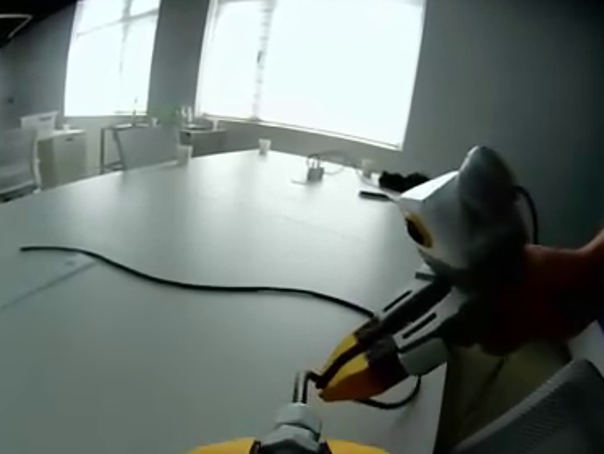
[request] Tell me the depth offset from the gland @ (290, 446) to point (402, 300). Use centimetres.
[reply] 15.5 cm behind.
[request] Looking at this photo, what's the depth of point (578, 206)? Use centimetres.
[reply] Estimated at 182.8 cm.
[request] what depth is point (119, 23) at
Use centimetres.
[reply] About 329.1 cm.
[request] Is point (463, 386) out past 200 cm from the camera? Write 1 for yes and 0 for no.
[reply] 0
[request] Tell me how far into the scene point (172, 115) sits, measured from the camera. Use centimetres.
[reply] It's roughly 322.3 cm from the lens.
